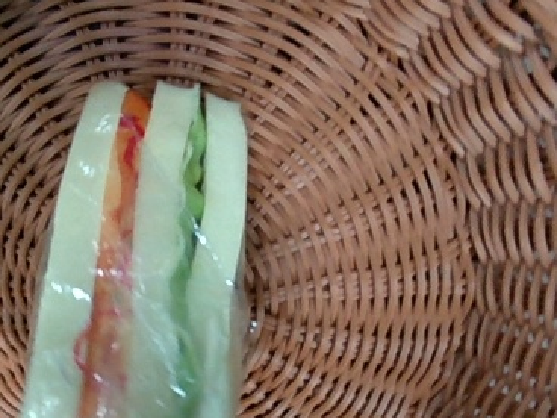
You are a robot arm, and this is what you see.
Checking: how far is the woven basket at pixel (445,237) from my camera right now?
The camera is 204 millimeters from the woven basket at pixel (445,237).
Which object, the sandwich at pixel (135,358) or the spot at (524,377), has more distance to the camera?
the spot at (524,377)
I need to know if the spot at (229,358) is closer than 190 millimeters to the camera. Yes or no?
Yes
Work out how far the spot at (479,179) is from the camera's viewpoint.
Looks like 193 millimeters.
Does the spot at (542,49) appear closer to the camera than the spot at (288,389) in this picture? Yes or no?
Yes
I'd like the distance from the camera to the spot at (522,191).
I'd estimate 180 millimeters.
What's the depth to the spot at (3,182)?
I'd say 198 millimeters.
